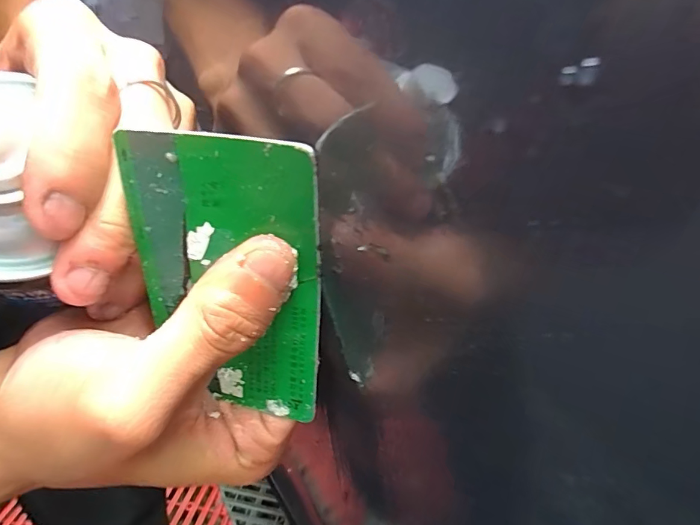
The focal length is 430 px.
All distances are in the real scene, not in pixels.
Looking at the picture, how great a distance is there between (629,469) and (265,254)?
14.72 inches

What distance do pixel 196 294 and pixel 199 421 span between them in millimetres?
41

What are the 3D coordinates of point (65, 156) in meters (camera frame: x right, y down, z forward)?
(-0.068, -0.025, 0.103)

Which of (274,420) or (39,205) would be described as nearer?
(39,205)

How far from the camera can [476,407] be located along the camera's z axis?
40.0 centimetres

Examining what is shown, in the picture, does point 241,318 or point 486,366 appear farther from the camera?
point 486,366

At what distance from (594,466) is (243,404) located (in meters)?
0.338

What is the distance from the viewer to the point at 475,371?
1.342ft

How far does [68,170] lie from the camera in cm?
10.4

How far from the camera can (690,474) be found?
12.65 inches

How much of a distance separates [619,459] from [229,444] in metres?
0.347

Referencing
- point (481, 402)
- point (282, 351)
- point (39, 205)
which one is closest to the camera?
point (39, 205)

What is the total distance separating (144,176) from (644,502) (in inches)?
15.96

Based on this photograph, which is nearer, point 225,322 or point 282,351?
point 225,322

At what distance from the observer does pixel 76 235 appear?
110 mm

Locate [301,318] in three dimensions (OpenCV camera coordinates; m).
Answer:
(-0.014, 0.016, 0.122)

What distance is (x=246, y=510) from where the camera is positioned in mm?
1047

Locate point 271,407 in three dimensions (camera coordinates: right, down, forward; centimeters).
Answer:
(-2.5, 4.6, 13.5)

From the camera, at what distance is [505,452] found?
37.6 cm

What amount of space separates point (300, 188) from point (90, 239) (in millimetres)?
57

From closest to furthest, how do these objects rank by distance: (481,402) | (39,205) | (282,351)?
(39,205) → (282,351) → (481,402)

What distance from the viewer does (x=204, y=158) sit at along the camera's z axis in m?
0.107

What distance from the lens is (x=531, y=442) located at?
37.4 cm
